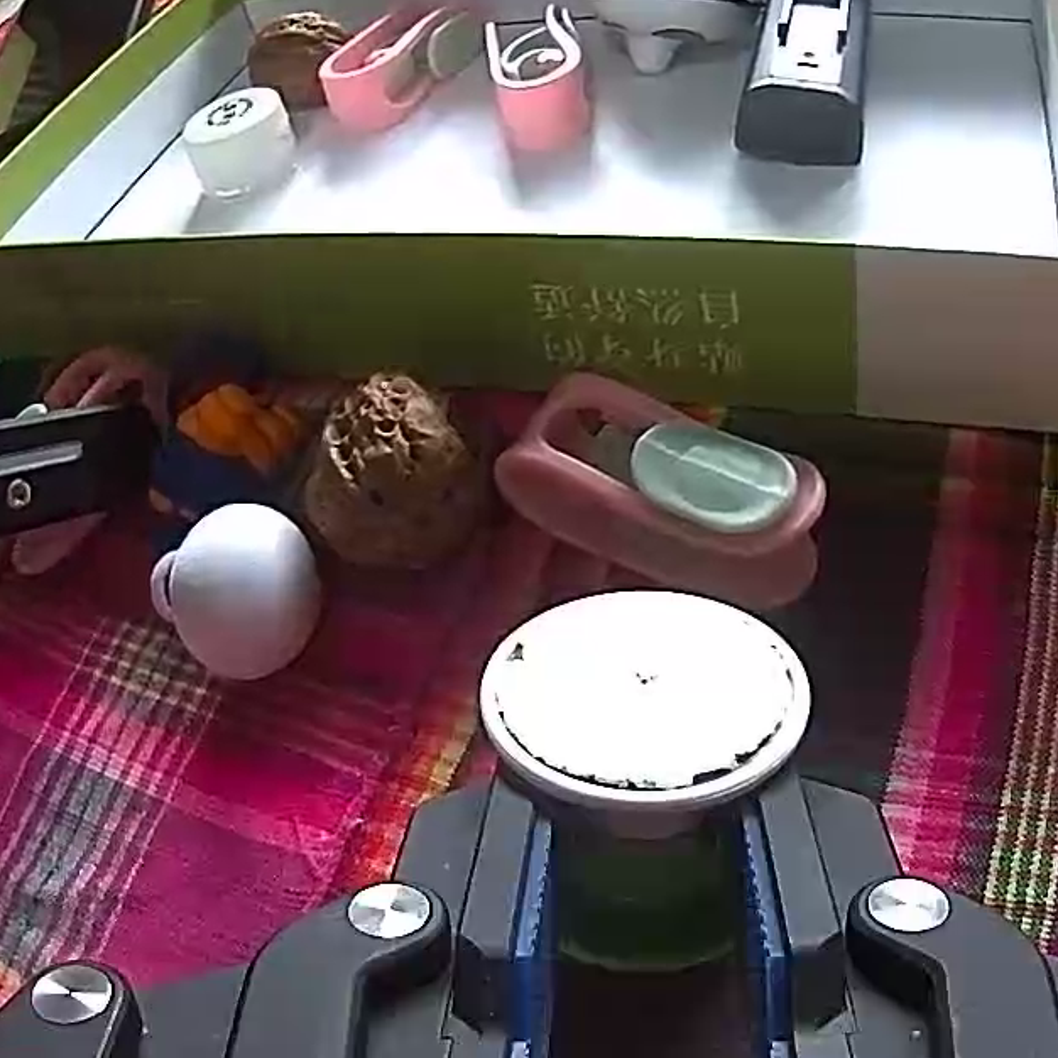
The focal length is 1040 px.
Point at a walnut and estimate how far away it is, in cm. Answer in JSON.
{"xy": [389, 492], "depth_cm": 14.6}
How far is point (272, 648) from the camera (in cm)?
14.4
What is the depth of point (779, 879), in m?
0.082
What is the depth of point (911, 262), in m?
0.139
